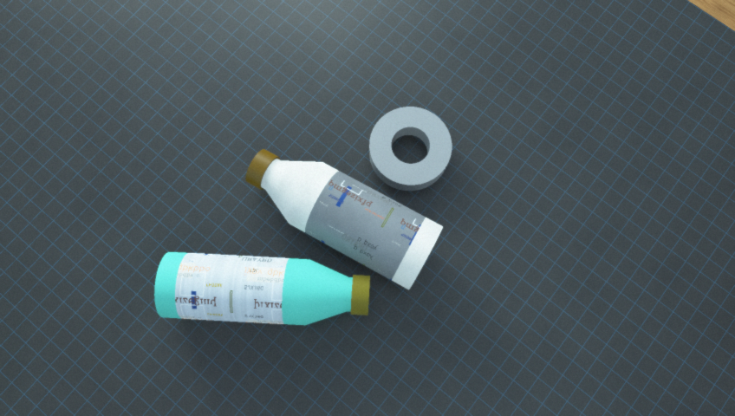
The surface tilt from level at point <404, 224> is 22 deg.
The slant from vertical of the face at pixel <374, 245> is 58 deg.
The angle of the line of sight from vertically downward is 13 deg.
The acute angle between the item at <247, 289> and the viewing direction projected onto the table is 88 deg.
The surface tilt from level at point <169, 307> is 46 deg.
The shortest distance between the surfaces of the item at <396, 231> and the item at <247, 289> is 0.2 inches.
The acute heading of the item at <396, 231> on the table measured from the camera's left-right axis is 29 deg.
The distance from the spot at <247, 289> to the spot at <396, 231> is 4.5 inches.
